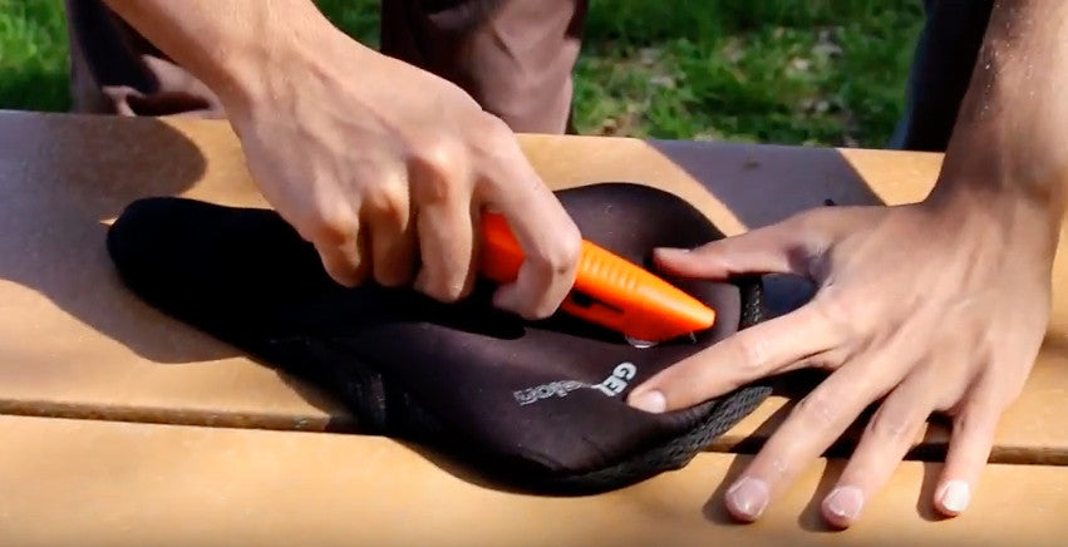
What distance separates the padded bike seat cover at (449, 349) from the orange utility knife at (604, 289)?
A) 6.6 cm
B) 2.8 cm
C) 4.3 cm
A) 6.6 cm
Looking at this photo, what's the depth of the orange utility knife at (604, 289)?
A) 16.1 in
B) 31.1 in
B) 31.1 in
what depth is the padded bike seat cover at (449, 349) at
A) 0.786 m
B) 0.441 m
A) 0.786 m
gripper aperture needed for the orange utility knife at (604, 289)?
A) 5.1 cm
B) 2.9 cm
B) 2.9 cm
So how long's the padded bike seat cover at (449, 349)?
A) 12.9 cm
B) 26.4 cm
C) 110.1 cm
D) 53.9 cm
B) 26.4 cm
